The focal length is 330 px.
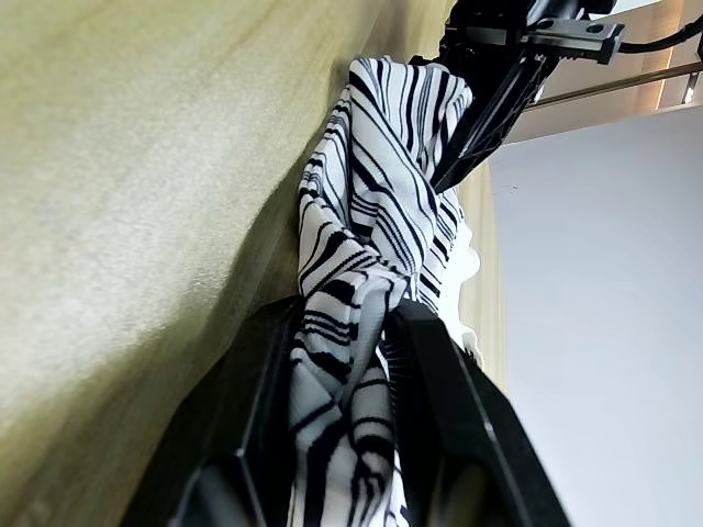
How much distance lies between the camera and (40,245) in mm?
56

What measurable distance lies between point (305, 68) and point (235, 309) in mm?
90

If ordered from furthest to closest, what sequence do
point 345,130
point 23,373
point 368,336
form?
point 345,130 → point 368,336 → point 23,373

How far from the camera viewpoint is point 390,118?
13.7 centimetres

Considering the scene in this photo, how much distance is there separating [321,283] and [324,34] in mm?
102

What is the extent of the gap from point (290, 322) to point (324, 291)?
11mm

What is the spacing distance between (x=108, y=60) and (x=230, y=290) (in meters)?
0.052

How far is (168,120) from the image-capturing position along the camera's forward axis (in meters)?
0.073

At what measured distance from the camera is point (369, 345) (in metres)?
0.078

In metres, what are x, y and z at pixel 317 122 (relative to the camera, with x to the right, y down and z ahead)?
(-0.011, -0.058, 0.120)

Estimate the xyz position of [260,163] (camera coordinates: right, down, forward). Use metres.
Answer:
(-0.026, -0.035, 0.096)

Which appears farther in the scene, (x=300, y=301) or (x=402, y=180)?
(x=402, y=180)

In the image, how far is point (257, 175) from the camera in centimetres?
9.5

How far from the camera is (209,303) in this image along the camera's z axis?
0.260 feet

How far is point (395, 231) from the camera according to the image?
13.1cm

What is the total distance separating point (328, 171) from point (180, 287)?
2.52 inches

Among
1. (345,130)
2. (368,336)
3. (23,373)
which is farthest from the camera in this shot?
(345,130)

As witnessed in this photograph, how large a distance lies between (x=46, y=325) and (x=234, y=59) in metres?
0.076

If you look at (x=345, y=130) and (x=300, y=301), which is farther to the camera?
(x=345, y=130)

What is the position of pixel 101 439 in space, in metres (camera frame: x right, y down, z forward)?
(-0.048, 0.030, 0.064)

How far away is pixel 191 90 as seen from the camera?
7.7 centimetres

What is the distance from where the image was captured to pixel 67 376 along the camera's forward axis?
0.060 metres

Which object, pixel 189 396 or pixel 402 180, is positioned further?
pixel 402 180
